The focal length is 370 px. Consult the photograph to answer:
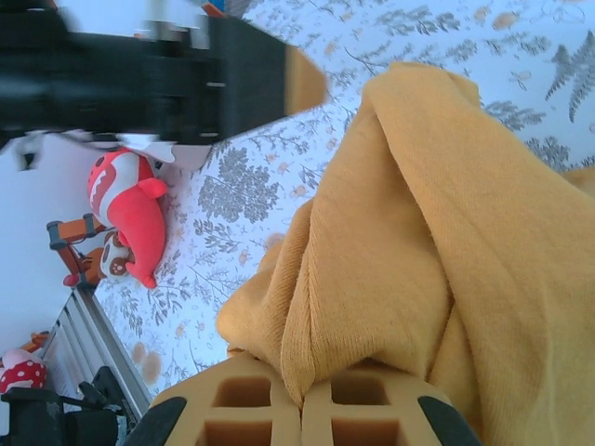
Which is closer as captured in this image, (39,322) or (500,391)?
(500,391)

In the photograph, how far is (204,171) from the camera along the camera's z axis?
0.542m

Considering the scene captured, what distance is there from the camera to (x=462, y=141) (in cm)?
9.3

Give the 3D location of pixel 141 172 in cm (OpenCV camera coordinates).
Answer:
(-23.7, -7.5, 55.1)

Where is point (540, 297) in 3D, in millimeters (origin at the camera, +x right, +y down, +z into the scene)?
(54, 17, 81)

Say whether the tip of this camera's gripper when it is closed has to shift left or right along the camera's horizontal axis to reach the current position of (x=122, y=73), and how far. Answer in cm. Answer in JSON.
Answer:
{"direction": "left", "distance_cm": 9.6}

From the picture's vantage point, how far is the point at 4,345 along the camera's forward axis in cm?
64.0

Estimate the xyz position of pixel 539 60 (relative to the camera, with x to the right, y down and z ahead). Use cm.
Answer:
(20.0, -13.4, 30.1)

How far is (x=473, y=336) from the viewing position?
0.267 ft

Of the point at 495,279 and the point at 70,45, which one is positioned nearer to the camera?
the point at 495,279

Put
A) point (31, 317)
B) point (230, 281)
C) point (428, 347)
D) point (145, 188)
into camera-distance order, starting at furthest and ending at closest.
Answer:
point (31, 317) → point (145, 188) → point (230, 281) → point (428, 347)

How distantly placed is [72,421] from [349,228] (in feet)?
1.639

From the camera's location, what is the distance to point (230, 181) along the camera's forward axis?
1.635 feet

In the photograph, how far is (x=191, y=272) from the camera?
487mm

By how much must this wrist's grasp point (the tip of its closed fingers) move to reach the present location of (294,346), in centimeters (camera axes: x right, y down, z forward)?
(-0.1, -1.0, -2.3)

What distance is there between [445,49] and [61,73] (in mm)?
331

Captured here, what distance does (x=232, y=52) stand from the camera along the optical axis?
179mm

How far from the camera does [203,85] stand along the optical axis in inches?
7.42

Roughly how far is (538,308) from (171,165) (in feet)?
1.965

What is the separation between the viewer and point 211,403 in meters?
0.063

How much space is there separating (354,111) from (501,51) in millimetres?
147

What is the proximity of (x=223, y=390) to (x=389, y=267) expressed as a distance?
4.3 cm

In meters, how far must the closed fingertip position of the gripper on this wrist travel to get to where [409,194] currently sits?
0.050

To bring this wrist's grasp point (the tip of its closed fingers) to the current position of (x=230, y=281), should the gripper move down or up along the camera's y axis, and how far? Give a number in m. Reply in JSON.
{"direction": "down", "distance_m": 0.036}

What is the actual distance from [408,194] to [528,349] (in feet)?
0.145

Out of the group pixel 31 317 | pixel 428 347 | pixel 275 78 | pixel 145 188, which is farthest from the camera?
pixel 31 317
